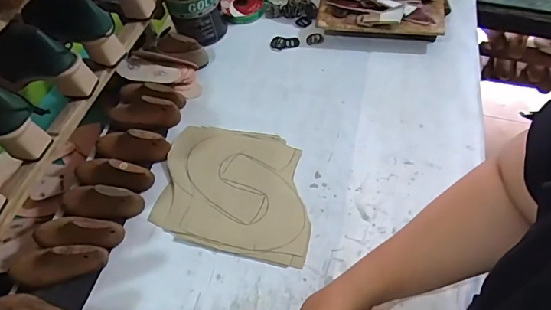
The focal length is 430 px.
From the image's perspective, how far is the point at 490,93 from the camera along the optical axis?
5.694 ft

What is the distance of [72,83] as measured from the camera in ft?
2.332

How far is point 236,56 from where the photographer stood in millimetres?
899

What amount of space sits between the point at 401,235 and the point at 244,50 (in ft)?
1.851

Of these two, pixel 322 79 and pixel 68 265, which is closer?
pixel 68 265

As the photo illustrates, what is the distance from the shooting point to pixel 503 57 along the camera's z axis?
53.65 inches

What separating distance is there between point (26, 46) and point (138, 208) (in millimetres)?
291

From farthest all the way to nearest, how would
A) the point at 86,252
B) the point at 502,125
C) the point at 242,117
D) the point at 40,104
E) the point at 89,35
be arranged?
the point at 502,125
the point at 40,104
the point at 242,117
the point at 89,35
the point at 86,252

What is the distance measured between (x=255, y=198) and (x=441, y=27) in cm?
50.6

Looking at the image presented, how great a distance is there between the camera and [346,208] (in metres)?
0.685

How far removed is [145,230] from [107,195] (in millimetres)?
80

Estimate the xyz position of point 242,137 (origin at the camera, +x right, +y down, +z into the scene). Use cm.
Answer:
(-5.7, -3.3, 77.9)

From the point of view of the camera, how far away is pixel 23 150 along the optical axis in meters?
0.658

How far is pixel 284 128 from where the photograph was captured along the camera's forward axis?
785 mm

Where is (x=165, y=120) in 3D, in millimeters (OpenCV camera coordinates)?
(-200, -65, 806)

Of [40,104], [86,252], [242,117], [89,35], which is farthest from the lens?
[40,104]

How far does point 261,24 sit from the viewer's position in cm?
95.5

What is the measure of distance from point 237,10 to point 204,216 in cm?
49.8

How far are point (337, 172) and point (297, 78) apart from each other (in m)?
0.237

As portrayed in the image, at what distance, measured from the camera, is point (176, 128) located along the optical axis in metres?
0.816

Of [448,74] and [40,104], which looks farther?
[40,104]

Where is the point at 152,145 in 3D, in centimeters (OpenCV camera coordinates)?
(-20.8, -1.8, 75.2)

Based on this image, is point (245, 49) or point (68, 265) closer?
point (68, 265)
